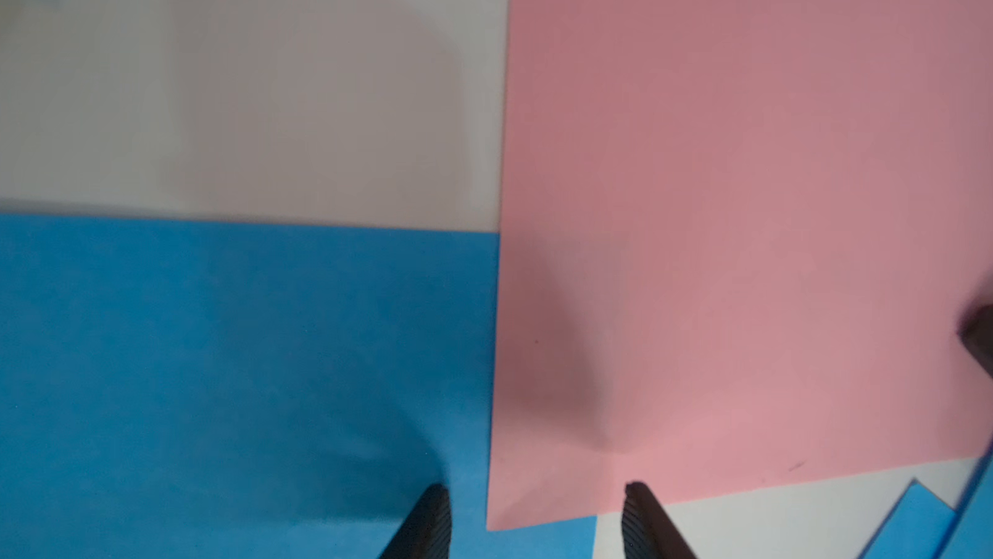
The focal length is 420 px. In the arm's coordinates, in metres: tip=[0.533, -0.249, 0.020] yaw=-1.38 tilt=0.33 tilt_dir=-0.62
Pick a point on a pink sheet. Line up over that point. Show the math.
Pink sheet: pixel (811, 109)
Where the gripper would land: (536, 488)
Offset right in the picture ≈ 0.061 m
Offset up in the picture ≈ 0.082 m
Picture right, in the arm's axes = (cos(yaw), sin(yaw)) = (cos(-1.38), sin(-1.38)) = (0.190, -0.982)
Picture up, in the arm's axes = (-sin(yaw), cos(yaw)) = (0.982, 0.190)
Move = offset right × picture right + offset up × picture up = 0.061 × (0.190, -0.982) + 0.082 × (0.982, 0.190) = (0.092, -0.044) m
New position = tip + move = (0.533, -0.249) + (0.092, -0.044) = (0.625, -0.293) m
Distance to move = √(0.092² + (-0.044)²) = 0.102 m
Already lined up (within 0.02 m)? 0.102 ≥ 0.02, so no
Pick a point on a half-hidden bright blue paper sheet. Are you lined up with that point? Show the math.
Half-hidden bright blue paper sheet: pixel (227, 389)
Where the gripper would land: (536, 488)
Offset right in the picture ≈ -0.060 m
Offset up in the picture ≈ 0.033 m
Picture right, in the arm's axes = (cos(yaw), sin(yaw)) = (cos(-1.38), sin(-1.38)) = (0.190, -0.982)
Picture up, in the arm's axes = (-sin(yaw), cos(yaw)) = (0.982, 0.190)
Move = offset right × picture right + offset up × picture up = -0.060 × (0.190, -0.982) + 0.033 × (0.982, 0.190) = (0.021, 0.065) m
New position = tip + move = (0.533, -0.249) + (0.021, 0.065) = (0.554, -0.184) m
Distance to move = √(0.021² + 0.065²) = 0.068 m
Lined up (within 0.02 m)? 0.068 ≥ 0.02, so no
